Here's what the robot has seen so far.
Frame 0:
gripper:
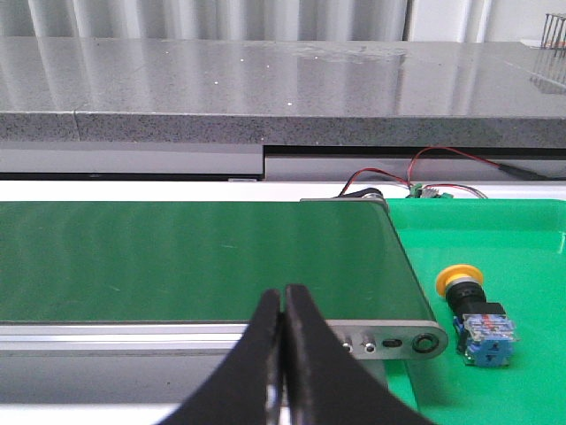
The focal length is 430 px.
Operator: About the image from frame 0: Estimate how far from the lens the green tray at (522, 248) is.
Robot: 44.6 centimeters
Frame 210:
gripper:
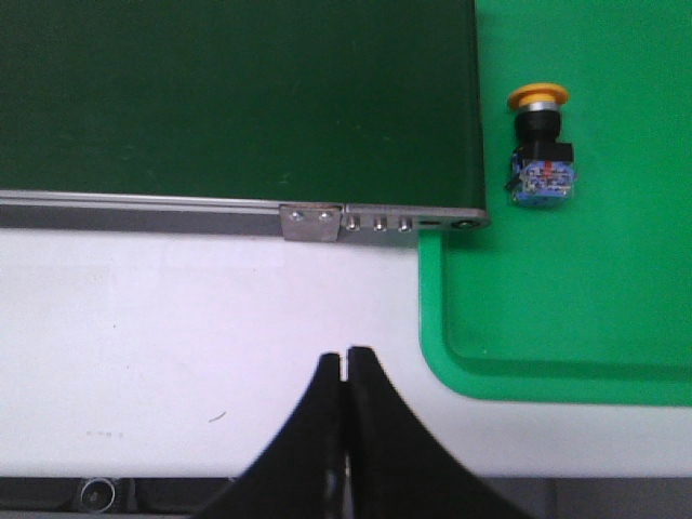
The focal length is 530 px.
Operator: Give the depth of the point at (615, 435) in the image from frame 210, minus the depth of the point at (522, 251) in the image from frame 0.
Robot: -12.5 centimeters
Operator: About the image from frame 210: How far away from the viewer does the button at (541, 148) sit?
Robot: 33.4 centimeters
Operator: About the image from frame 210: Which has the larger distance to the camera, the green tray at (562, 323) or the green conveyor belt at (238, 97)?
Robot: the green tray
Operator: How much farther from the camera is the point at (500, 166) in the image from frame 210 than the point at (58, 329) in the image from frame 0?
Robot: 10.1 centimeters
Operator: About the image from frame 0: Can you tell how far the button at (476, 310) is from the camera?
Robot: 32.3 centimeters
